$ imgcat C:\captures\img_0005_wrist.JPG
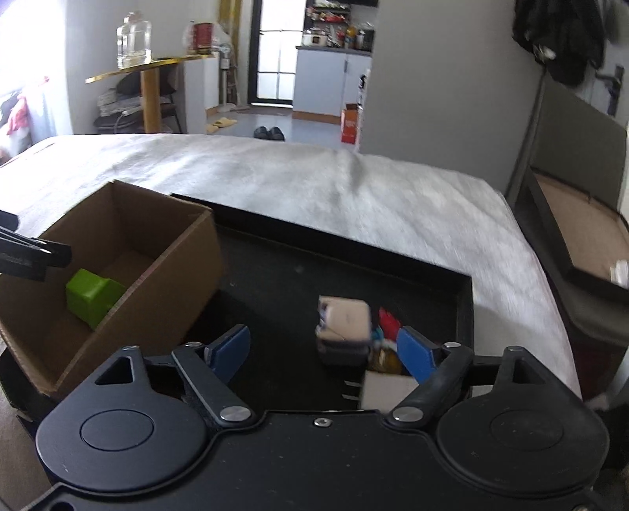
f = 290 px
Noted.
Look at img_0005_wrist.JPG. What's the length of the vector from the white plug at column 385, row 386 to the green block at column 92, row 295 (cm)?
around 24.9 centimeters
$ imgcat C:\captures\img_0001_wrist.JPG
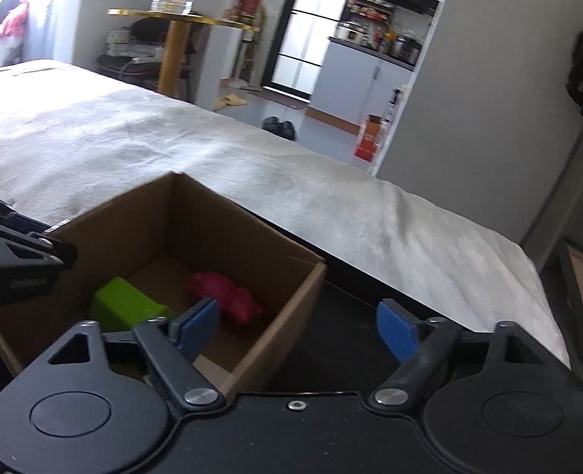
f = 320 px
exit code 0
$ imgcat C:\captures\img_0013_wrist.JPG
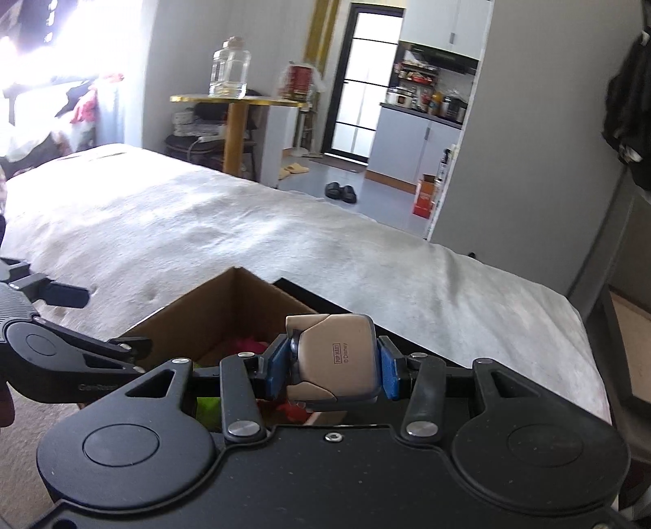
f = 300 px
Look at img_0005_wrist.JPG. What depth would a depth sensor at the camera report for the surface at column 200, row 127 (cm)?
around 170.6 centimeters
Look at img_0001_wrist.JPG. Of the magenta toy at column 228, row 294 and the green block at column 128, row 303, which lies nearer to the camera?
the green block
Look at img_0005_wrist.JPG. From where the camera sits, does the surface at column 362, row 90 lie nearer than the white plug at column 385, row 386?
no
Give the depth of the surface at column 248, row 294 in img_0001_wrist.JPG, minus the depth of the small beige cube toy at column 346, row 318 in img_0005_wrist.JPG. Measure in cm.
3.5 centimeters
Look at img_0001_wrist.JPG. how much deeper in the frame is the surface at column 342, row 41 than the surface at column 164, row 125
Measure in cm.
around 160.5 centimeters
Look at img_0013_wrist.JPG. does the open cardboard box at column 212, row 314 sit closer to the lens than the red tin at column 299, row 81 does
yes
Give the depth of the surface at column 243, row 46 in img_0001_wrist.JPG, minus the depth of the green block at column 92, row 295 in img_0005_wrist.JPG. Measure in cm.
250.3 centimeters
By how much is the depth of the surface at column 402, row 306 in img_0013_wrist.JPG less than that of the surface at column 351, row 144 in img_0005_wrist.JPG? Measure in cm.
157.1 centimeters
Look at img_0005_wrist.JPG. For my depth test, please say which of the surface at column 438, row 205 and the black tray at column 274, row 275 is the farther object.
the surface at column 438, row 205
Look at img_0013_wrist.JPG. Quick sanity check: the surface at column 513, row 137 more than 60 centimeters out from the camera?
yes
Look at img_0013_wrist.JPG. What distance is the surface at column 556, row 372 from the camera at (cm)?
around 35.3 centimeters
